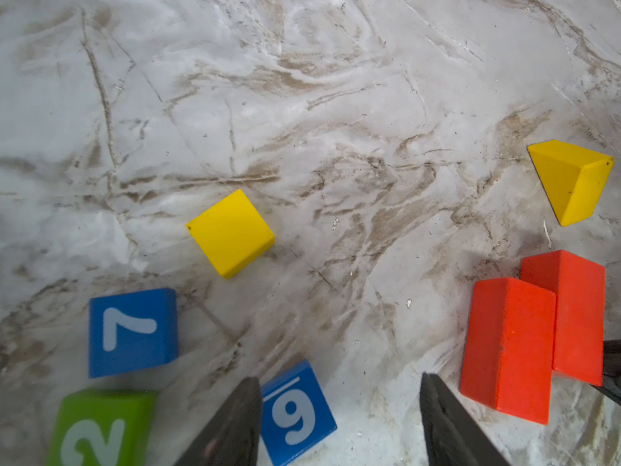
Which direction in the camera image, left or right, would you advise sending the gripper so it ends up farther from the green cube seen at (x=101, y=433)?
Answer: right
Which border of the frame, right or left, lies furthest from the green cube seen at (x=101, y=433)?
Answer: right
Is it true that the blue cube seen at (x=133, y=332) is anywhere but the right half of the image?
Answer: yes
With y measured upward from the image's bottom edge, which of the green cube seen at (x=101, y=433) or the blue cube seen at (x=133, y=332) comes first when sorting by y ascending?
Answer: the green cube
